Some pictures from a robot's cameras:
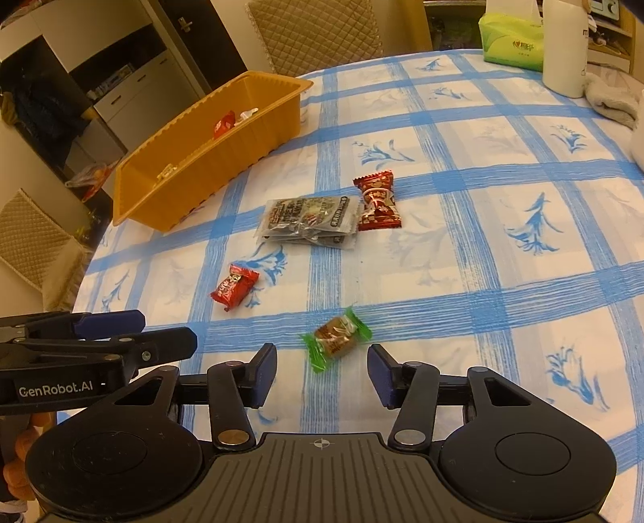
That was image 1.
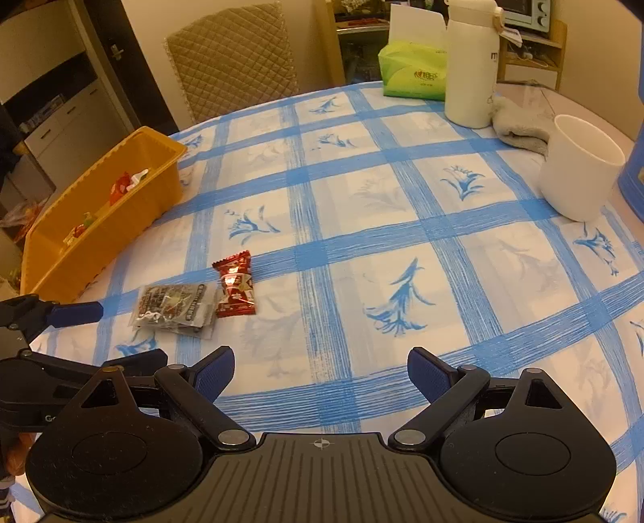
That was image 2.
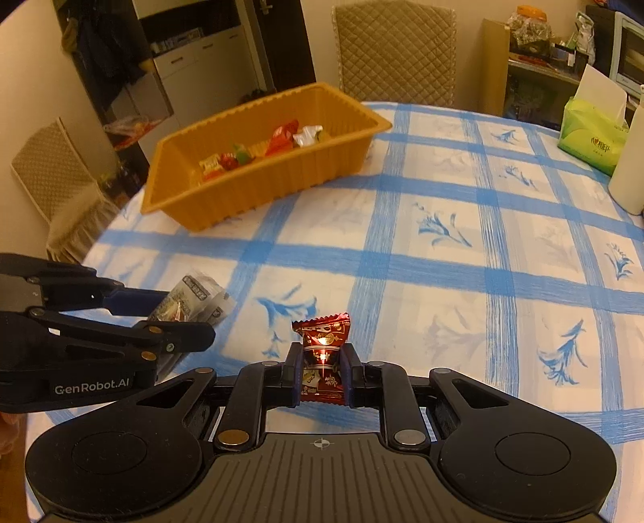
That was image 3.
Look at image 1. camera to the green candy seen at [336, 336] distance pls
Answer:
about 18.3 centimetres
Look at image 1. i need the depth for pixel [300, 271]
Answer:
about 23.5 centimetres
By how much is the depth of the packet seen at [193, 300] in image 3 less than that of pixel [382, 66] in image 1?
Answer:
23.1 centimetres
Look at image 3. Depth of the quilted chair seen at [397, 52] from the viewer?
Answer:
about 80.8 centimetres
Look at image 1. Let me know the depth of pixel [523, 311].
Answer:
about 16.2 centimetres
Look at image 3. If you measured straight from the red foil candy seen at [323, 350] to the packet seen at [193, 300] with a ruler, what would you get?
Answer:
about 9.1 centimetres
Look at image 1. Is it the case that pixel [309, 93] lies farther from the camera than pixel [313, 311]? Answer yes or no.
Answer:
yes
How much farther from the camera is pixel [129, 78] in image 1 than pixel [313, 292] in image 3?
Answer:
140.9 centimetres
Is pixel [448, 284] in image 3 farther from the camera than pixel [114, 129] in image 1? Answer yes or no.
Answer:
no
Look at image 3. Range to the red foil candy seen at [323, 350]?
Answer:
about 14.2 centimetres
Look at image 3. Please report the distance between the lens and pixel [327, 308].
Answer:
about 23.5 centimetres
